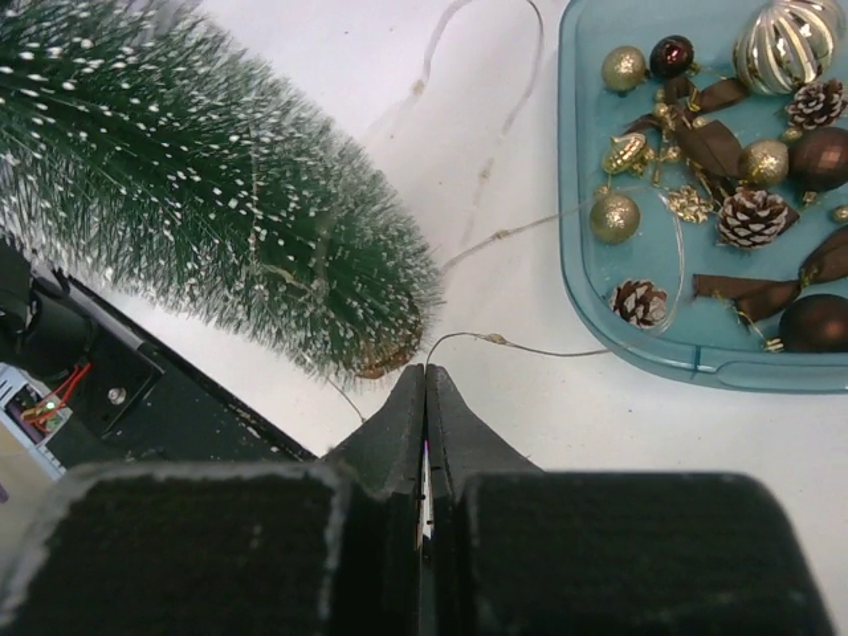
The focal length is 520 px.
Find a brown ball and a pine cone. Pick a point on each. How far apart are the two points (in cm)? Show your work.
Brown ball: at (819, 153), depth ≈ 37.4 cm
Pine cone: at (637, 301), depth ≈ 36.0 cm
Offset in the image plane ≈ 17.7 cm
Depth offset = 37.4 − 36.0 = 1.4 cm
Total distance = √(offset in the image plane² + depth offset²) = √(17.7² + 1.4²) = 17.8 cm
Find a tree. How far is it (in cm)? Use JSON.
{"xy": [168, 171], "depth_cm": 15.3}
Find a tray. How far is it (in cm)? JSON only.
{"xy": [708, 350], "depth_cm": 29.2}
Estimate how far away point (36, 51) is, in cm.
13.6
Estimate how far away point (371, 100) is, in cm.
54.6
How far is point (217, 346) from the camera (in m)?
0.453
